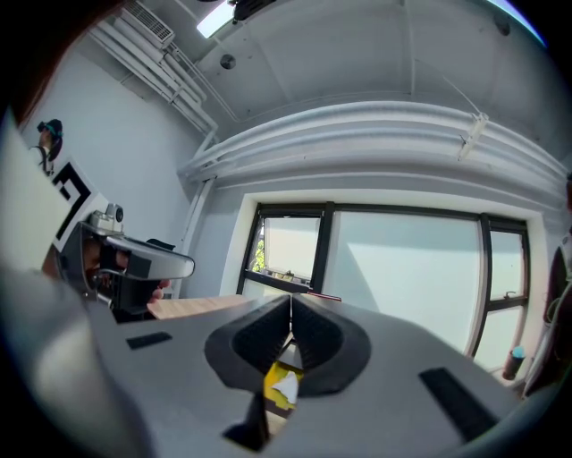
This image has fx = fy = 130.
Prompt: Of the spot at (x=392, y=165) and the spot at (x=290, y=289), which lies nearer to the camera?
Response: spot at (x=392, y=165)

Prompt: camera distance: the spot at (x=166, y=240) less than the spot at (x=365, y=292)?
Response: Nope

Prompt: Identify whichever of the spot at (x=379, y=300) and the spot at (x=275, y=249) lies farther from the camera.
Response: spot at (x=275, y=249)

